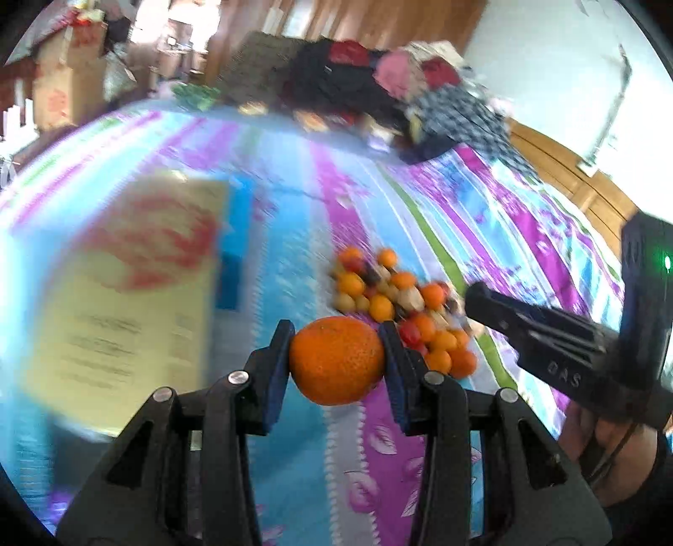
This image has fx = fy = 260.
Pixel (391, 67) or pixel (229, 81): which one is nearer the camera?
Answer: Pixel (391, 67).
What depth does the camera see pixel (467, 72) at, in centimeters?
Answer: ~133.2 cm.
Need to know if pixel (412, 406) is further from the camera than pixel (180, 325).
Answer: No.
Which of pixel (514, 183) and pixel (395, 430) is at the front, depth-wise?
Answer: Pixel (395, 430).
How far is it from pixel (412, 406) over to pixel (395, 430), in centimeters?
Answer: ~22.0 cm.
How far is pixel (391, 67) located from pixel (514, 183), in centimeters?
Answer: ~98.8 cm.
